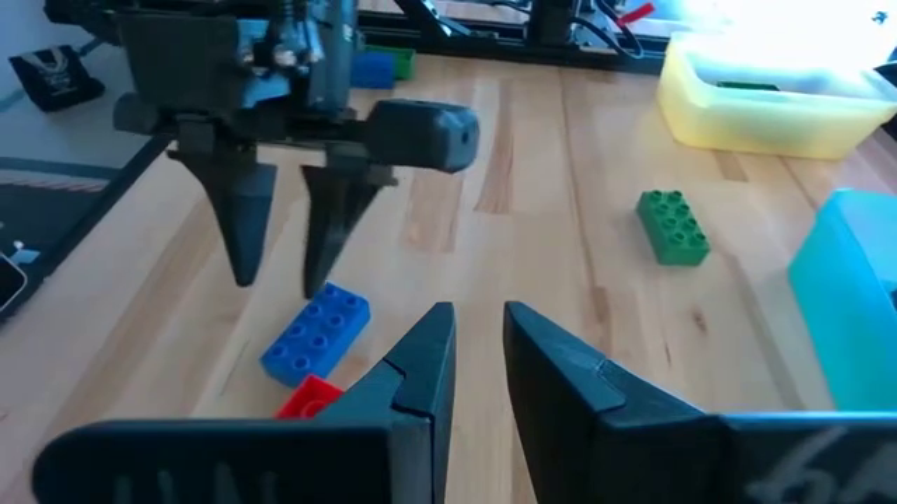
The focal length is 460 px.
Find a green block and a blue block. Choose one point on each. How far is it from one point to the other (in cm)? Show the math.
Green block: pixel (677, 238), depth ≈ 33.2 cm
Blue block: pixel (310, 347), depth ≈ 25.9 cm
Offset across the image ≈ 25.3 cm
Depth offset = 33.2 − 25.9 = 7.3 cm
Distance = √(offset across the image² + depth offset²) = √(25.3² + 7.3²) = 26.3 cm
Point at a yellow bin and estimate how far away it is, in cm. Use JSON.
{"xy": [751, 100], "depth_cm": 40.6}
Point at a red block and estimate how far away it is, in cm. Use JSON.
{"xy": [316, 392], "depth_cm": 24.1}
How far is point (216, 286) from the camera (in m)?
0.310
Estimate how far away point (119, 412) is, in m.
0.248
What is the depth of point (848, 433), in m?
0.035
